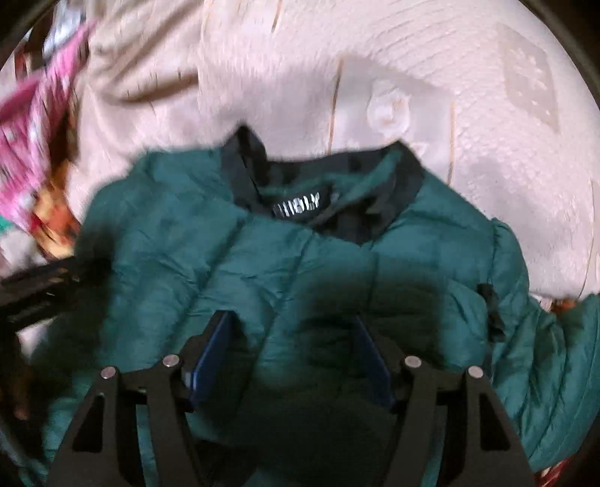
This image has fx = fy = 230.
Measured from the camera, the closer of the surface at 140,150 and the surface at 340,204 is the surface at 340,204.
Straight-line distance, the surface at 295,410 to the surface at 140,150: 32 centimetres.
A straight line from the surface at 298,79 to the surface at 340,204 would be 12 centimetres long.
